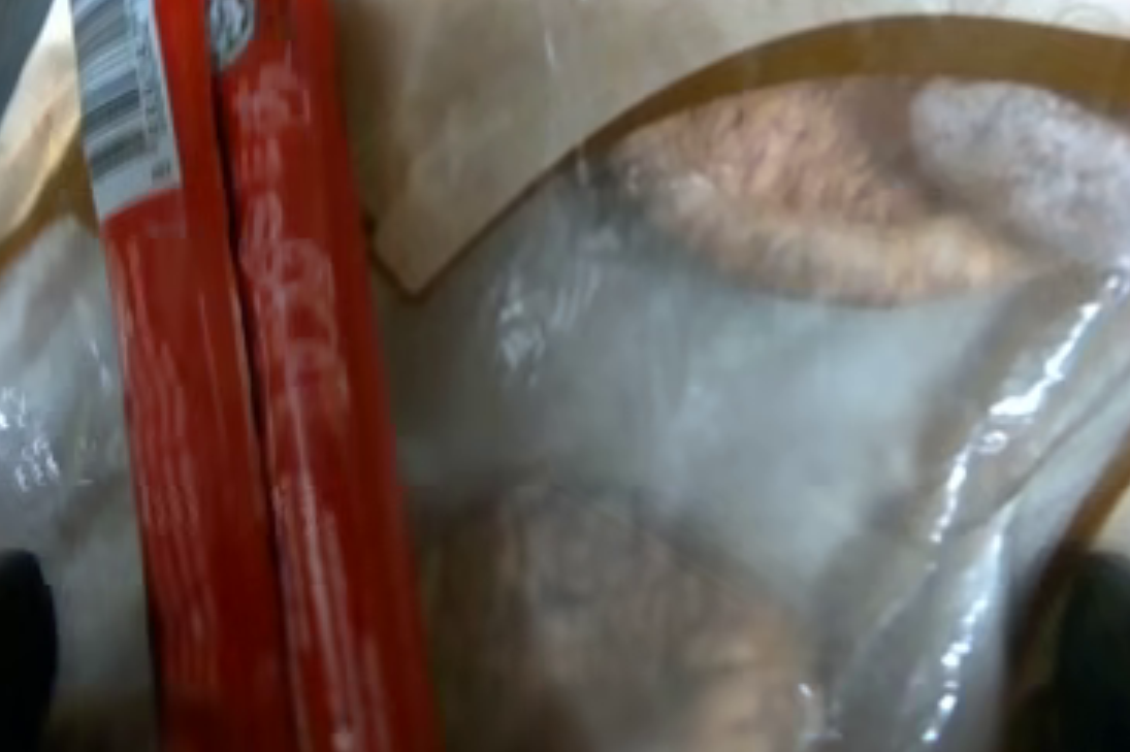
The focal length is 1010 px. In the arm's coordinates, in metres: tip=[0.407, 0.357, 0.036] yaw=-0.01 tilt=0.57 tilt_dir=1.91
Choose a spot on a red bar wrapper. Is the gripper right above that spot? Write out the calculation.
Red bar wrapper: at (218, 481)
Going straight down, the gripper lands at: (537, 610)
Offset right in the picture ≈ -0.018 m
Offset up in the picture ≈ 0.016 m
Picture right, in the arm's axes = (cos(yaw), sin(yaw)) = (cos(-0.01), sin(-0.01)) = (1.000, -0.010)
Picture up, in the arm's axes = (-sin(yaw), cos(yaw)) = (0.010, 1.000)
Move = offset right · picture right + offset up · picture up = -0.018 · (1.000, -0.010) + 0.016 · (0.010, 1.000) = (-0.018, 0.016) m
New position = tip + move = (0.407, 0.357) + (-0.018, 0.016) = (0.389, 0.373) m
Distance to move = √((-0.018)² + 0.016²) = 0.024 m
Lined up (within 0.02 m)? 0.024 ≥ 0.02, so no
